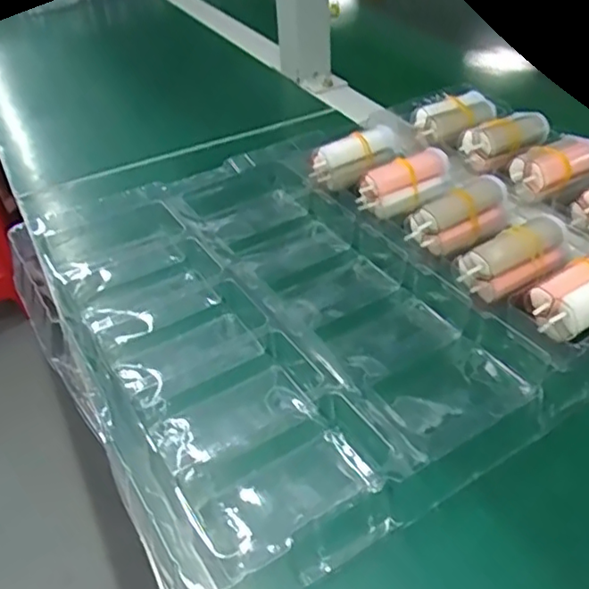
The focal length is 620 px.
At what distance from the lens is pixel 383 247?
39.8 centimetres

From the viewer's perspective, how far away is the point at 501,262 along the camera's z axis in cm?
35.2

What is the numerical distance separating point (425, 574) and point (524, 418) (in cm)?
9.5

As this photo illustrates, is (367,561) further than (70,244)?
No

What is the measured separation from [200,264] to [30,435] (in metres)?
0.879

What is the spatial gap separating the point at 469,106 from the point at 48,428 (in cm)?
95.3

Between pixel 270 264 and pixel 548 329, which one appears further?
pixel 270 264

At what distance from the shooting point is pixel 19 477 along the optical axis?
45.50 inches

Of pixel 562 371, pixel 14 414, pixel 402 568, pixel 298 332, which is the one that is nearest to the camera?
pixel 402 568

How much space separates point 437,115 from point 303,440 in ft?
1.006

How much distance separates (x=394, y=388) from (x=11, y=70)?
2.795 feet

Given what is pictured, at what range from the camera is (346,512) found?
0.870 feet

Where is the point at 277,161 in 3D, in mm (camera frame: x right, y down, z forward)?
(-13, -101, 468)

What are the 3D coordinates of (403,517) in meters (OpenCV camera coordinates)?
(0.046, 0.094, 0.262)

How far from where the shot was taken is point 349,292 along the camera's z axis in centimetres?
37.8

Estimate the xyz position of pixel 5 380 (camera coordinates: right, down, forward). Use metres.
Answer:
(-0.493, 0.147, 1.054)

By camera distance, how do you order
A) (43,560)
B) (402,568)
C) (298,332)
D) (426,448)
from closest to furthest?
1. (402,568)
2. (426,448)
3. (298,332)
4. (43,560)

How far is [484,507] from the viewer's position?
0.875 ft

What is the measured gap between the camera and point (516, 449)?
288mm

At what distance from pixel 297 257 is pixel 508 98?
2.101 m

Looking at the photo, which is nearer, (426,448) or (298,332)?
(426,448)

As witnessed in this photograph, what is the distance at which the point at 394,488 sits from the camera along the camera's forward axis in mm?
270

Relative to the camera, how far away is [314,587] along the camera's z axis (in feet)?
0.794
